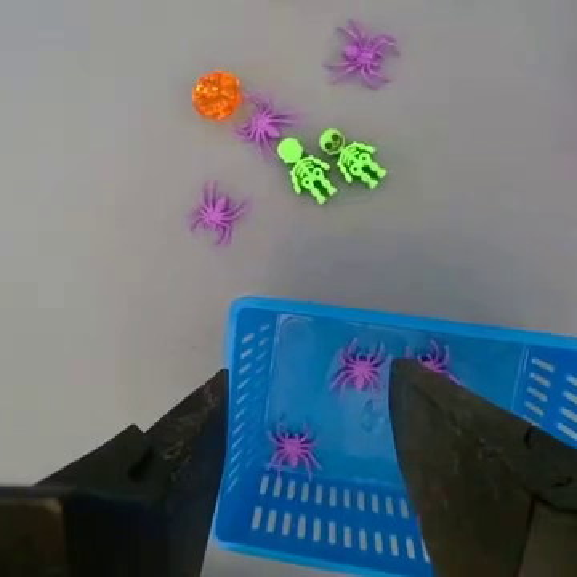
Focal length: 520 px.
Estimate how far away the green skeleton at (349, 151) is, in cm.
24.5
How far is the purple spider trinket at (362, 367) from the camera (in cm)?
25.4
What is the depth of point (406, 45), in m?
0.240
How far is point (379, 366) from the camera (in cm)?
26.0
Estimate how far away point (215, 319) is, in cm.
27.1
